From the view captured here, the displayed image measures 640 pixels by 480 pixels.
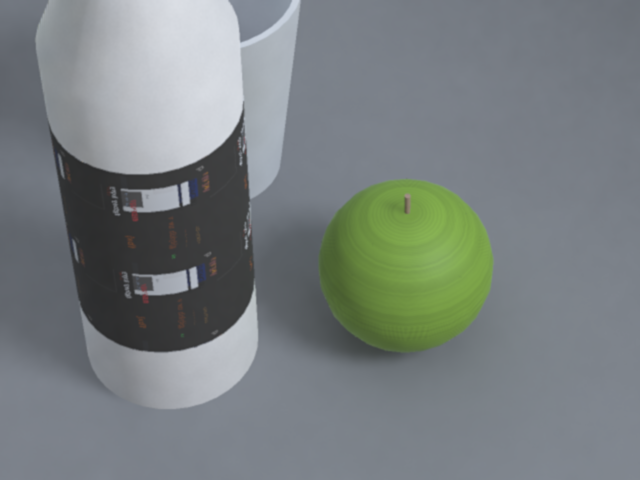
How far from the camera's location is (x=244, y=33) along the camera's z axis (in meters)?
0.926

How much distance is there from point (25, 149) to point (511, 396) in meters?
0.271

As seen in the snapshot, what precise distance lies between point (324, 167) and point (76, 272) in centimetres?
17.1

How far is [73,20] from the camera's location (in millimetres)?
706

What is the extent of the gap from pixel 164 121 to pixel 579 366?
244mm

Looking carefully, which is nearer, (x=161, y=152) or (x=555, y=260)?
(x=161, y=152)

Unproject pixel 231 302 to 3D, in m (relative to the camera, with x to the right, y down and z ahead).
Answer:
(-0.037, 0.026, 0.820)

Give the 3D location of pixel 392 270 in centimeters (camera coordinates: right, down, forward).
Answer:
(3.0, 1.3, 82.2)

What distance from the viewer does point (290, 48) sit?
0.872 m

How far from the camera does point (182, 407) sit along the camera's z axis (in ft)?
2.799

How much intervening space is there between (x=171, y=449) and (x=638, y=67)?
0.319 meters

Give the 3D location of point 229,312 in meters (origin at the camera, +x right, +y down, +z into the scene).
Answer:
(-0.038, 0.030, 0.823)

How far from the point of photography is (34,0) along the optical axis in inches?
40.34

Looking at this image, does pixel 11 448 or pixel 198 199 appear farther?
pixel 11 448

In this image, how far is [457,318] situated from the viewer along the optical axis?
2.744 feet

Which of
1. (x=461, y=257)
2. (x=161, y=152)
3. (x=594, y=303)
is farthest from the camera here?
(x=594, y=303)

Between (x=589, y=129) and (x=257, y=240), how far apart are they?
17.4cm

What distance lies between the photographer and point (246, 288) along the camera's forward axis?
32.63 inches

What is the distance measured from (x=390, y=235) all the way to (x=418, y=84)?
17.3cm

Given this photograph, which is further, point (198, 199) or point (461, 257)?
point (461, 257)

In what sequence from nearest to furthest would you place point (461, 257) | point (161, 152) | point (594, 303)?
point (161, 152)
point (461, 257)
point (594, 303)

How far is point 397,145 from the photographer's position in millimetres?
953

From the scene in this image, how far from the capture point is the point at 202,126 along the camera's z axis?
28.84 inches
